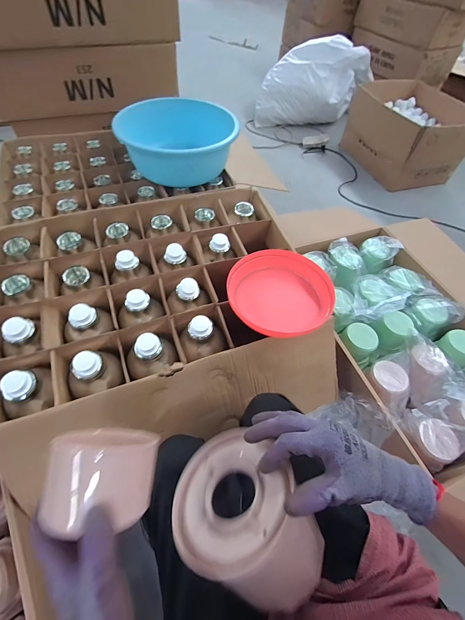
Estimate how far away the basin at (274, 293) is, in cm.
65.1
